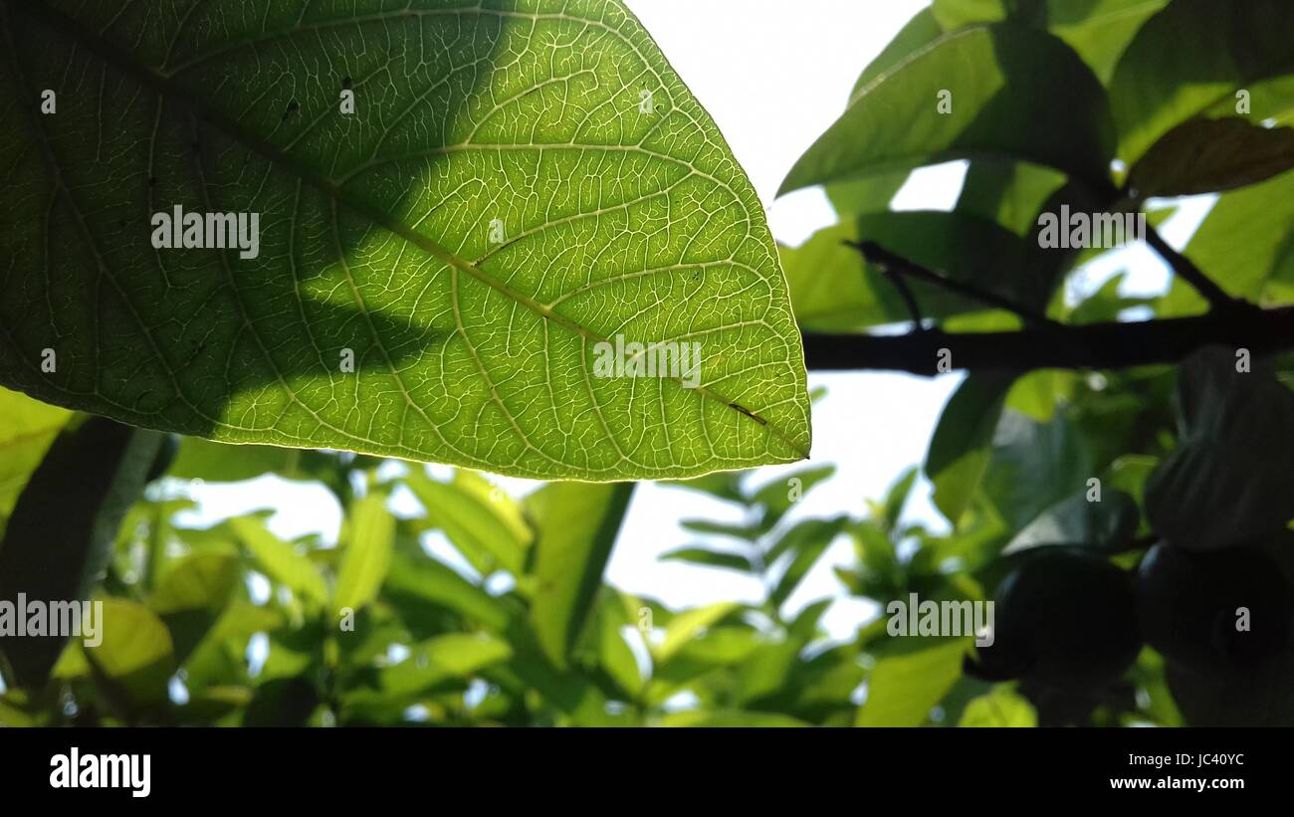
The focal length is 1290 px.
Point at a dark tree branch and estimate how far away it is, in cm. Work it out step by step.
Position in the image: (944, 282)
Opposite edges: (848, 243), (1060, 326)
Size in pixels = √((1060 − 848)² + (326 − 243)²) = 228 px
Real size ≈ 6.5 cm
Depth = focal length × real size / size in pixels = 1290 × 6.5 / 228 = 36.8 cm
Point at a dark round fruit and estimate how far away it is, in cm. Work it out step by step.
Position in the image: (1064, 622)
Opposite edges: (979, 648), (1134, 603)
Size in pixels = √((1134 − 979)² + (648 − 603)²) = 161 px
Real size ≈ 5.0 cm
Depth = focal length × real size / size in pixels = 1290 × 5.0 / 161 = 40.1 cm
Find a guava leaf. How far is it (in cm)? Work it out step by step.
Position in the image: (970, 110)
Opposite edges: (800, 156), (1103, 92)
Size in pixels = √((1103 − 800)² + (156 − 92)²) = 310 px
Real size ≈ 9.7 cm
Depth = focal length × real size / size in pixels = 1290 × 9.7 / 310 = 40.4 cm
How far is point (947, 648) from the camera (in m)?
0.465
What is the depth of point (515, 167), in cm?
26.2
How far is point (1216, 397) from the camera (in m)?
0.381
